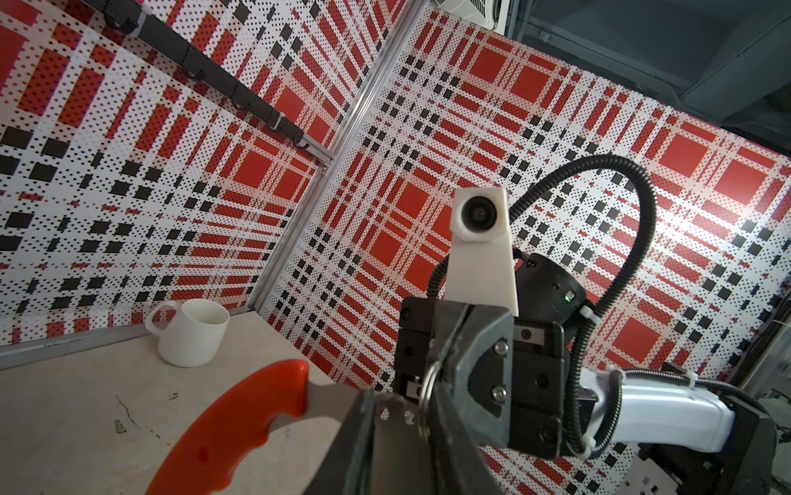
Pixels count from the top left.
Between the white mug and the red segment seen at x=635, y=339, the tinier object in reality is the red segment.
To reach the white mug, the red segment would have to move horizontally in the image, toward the left.
